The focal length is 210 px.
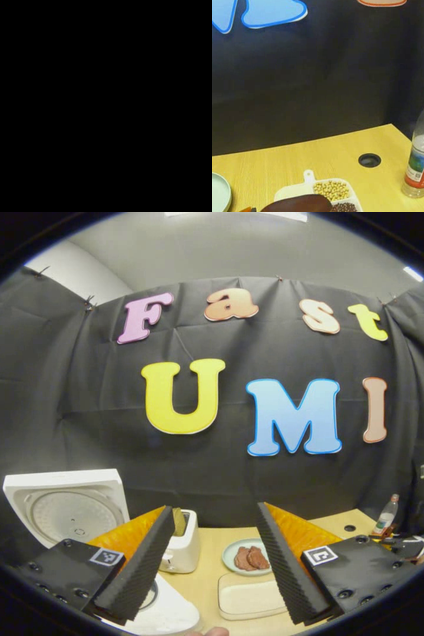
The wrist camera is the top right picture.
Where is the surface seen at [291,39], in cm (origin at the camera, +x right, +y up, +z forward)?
(-5.2, 16.6, 43.1)

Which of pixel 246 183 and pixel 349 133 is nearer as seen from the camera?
pixel 246 183

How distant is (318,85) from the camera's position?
48.5 cm

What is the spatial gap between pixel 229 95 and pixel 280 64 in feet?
0.483

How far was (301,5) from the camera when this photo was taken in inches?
15.84

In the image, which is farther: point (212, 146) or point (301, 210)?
point (212, 146)

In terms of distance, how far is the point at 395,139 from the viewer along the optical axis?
514mm

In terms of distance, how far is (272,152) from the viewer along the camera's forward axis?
0.517 m

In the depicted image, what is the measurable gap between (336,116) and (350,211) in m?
0.277

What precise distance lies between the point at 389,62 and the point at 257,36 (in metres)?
0.323

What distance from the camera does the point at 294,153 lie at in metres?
0.501

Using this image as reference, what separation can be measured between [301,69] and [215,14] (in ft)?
0.788

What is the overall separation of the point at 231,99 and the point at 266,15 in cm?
23.7

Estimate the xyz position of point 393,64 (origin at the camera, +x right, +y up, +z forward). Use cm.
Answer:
(19.9, 11.9, 50.0)

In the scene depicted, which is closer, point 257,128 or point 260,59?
point 260,59

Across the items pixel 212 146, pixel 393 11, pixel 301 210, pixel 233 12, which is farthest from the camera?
pixel 212 146

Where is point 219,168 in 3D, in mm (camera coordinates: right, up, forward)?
(-245, -181, 462)

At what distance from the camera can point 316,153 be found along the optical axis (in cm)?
49.5

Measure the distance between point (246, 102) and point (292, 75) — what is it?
0.129 m

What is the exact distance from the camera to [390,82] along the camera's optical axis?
52.0 cm

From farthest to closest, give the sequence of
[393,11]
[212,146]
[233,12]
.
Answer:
[212,146], [393,11], [233,12]

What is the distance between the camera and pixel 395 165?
1.381ft

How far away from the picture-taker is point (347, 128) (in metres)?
0.552
